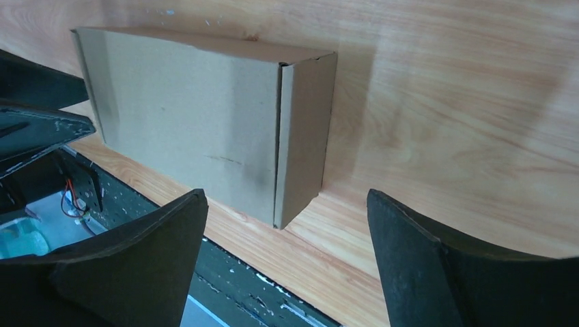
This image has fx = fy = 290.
The surface at (78, 133) appears at a camera distance of 0.206 m.
The surface at (259, 276) and the surface at (222, 190) are 0.141 m apart.
Between the surface at (537, 206) and the surface at (222, 190), the more distant from the lens is the surface at (222, 190).
Of the surface at (203, 205) and the surface at (259, 276), the one with the larger depth is the surface at (259, 276).
From where the picture was taken, the surface at (367, 229) is about 0.193 m away.
The distance between the lens and the surface at (444, 255) is 0.074 m.
